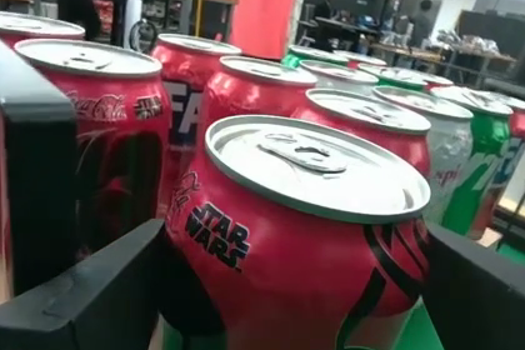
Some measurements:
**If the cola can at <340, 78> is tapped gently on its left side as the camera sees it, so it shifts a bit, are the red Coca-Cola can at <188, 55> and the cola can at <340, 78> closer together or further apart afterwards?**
Further apart.

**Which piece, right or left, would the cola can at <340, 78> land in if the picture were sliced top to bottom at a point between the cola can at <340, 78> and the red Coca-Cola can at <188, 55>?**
Right.

